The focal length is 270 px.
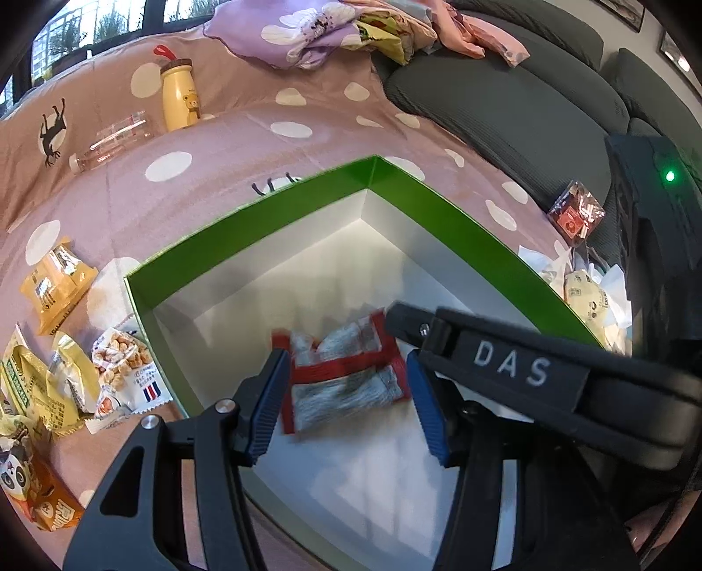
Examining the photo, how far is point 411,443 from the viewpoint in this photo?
15.0 cm

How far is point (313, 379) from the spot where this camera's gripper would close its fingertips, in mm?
34

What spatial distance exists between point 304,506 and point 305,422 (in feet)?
0.176

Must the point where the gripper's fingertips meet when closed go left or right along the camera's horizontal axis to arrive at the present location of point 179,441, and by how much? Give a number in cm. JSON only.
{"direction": "left", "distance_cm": 5.2}

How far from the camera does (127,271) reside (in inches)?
6.79

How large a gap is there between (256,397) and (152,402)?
0.251ft

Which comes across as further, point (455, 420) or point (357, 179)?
point (357, 179)

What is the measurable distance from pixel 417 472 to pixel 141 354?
0.585ft

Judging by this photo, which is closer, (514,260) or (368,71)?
(514,260)

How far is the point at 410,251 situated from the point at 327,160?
0.619 ft

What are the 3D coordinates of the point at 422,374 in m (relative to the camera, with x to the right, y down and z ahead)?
(0.025, 0.031, 0.088)

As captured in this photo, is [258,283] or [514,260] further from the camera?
[258,283]

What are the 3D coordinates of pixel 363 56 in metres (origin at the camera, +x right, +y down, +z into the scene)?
(0.031, -0.598, 0.507)

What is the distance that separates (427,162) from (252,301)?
15.05 inches

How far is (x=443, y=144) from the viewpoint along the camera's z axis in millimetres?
518

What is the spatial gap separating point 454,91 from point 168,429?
779 millimetres

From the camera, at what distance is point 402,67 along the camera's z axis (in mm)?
569

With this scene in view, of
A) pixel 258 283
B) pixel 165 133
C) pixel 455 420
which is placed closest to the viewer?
pixel 455 420

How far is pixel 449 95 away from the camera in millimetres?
527

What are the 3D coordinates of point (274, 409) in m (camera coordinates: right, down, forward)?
(-0.027, 0.043, 0.085)

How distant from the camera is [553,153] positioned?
44.4cm

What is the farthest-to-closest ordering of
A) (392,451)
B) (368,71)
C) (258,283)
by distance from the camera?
(368,71) > (258,283) > (392,451)

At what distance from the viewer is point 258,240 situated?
17.1cm

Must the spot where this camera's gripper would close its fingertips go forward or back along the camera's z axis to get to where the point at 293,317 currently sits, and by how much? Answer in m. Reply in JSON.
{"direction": "forward", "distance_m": 0.056}

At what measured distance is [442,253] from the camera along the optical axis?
0.210 metres

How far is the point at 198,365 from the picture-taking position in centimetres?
14.8

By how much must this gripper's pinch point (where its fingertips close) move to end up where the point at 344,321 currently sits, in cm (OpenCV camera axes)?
(-0.5, -1.0, 6.3)
